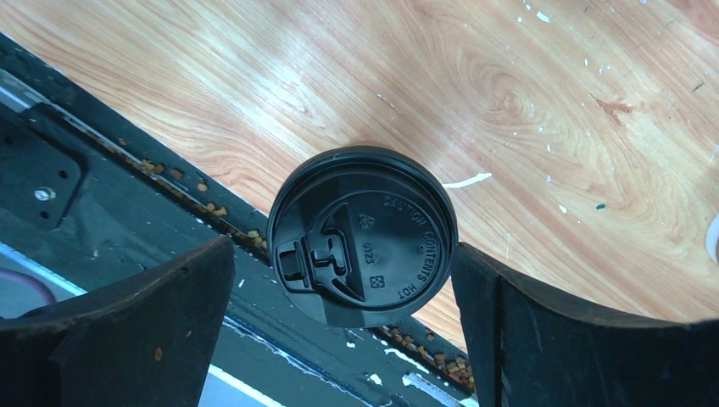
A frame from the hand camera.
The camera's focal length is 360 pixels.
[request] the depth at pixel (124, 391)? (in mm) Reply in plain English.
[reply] Depth: 79 mm.
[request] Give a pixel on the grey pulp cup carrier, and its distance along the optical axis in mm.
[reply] I don't see a grey pulp cup carrier.
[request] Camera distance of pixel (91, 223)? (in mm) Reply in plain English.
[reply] It's 276 mm away.
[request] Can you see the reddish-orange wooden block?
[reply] No
